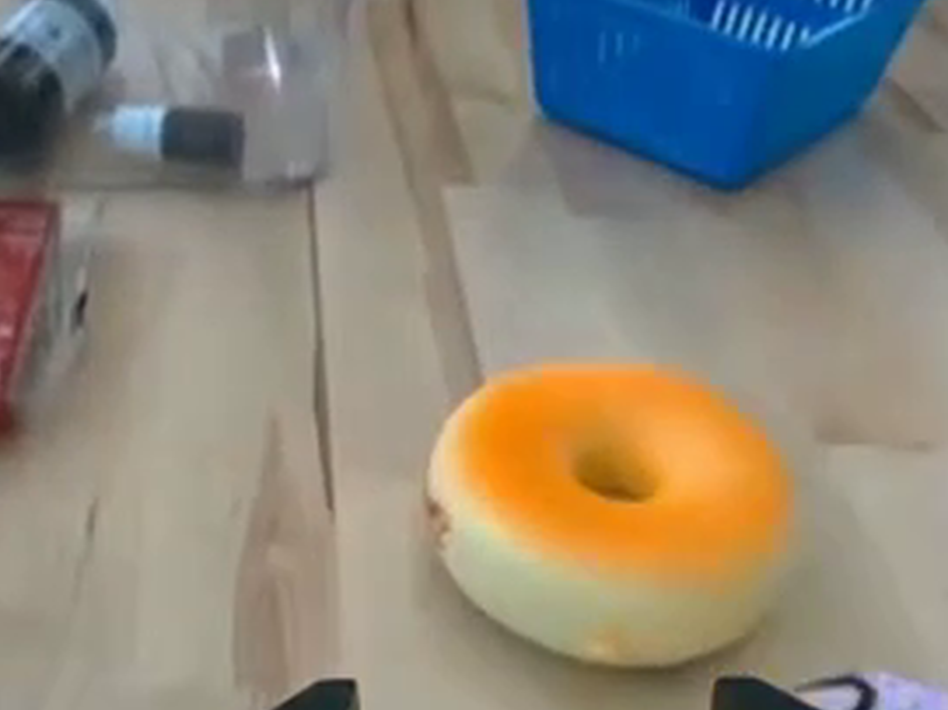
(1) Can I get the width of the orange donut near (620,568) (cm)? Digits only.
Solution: 7.8
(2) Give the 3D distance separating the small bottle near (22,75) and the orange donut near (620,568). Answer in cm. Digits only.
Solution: 24.9
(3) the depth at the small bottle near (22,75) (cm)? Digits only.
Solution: 34.5
